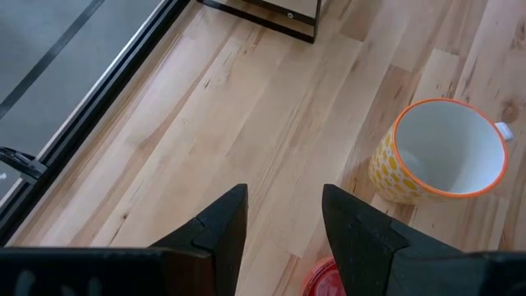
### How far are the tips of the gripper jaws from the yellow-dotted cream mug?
23.9 cm.

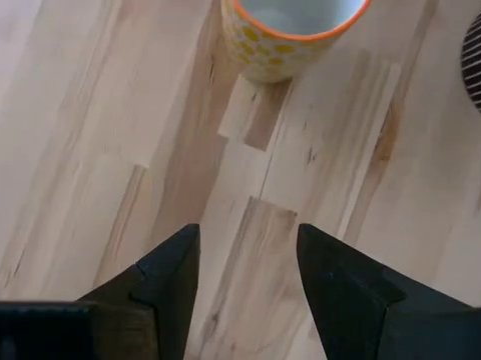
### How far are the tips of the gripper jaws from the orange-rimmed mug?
11.9 cm.

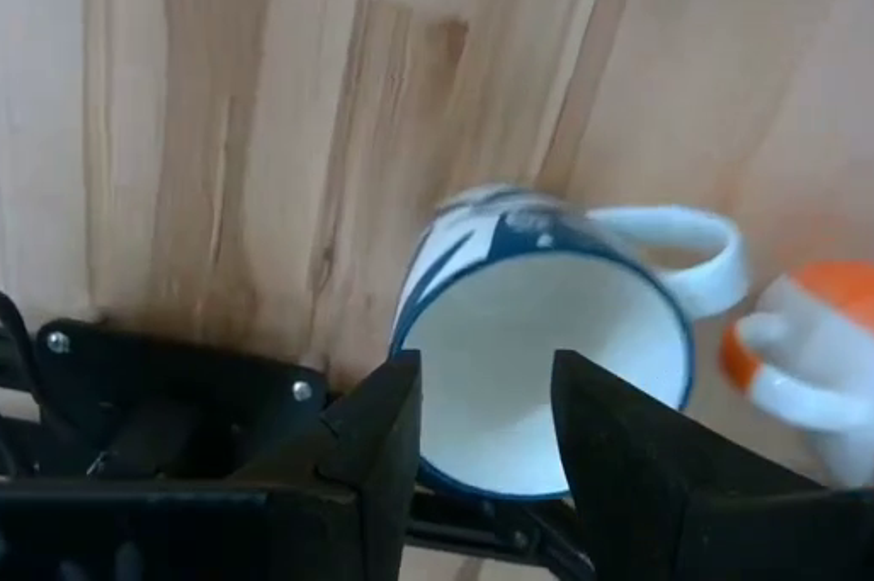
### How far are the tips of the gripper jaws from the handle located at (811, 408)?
13.4 cm.

